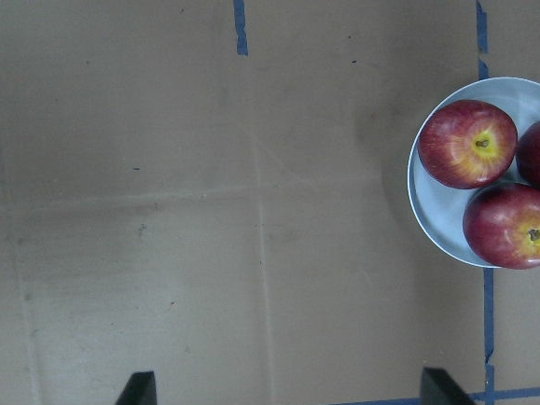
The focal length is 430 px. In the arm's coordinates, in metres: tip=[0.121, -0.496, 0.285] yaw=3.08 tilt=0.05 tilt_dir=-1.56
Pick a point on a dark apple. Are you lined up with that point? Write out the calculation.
Dark apple: pixel (533, 156)
Where the gripper would land: (268, 269)
Gap right in the picture ~ 0.238 m
Gap up in the picture ~ 0.106 m
Picture right, in the arm's axes = (cos(yaw), sin(yaw)) = (cos(3.08), sin(3.08)) = (-0.998, 0.062)
Picture up, in the arm's axes = (-sin(yaw), cos(yaw)) = (-0.062, -0.998)
Move = gap right * picture right + gap up * picture up = 0.238 * (-0.998, 0.062) + 0.106 * (-0.062, -0.998) = (-0.244, -0.091) m
New position = tip + move = (0.121, -0.496) + (-0.244, -0.091) = (-0.123, -0.587) m
Length of the move = sqrt((-0.244)**2 + (-0.091)**2) = 0.260 m
Lined up (within 0.02 m)? 0.260 >= 0.02, so no
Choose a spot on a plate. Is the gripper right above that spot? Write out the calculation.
Plate: pixel (439, 204)
Where the gripper would land: (268, 269)
Gap right in the picture ~ 0.169 m
Gap up in the picture ~ 0.064 m
Picture right, in the arm's axes = (cos(yaw), sin(yaw)) = (cos(3.08), sin(3.08)) = (-0.998, 0.062)
Picture up, in the arm's axes = (-sin(yaw), cos(yaw)) = (-0.062, -0.998)
Move = gap right * picture right + gap up * picture up = 0.169 * (-0.998, 0.062) + 0.064 * (-0.062, -0.998) = (-0.173, -0.053) m
New position = tip + move = (0.121, -0.496) + (-0.173, -0.053) = (-0.052, -0.549) m
Length of the move = sqrt((-0.173)**2 + (-0.053)**2) = 0.181 m
Lined up (within 0.02 m)? 0.181 >= 0.02, so no
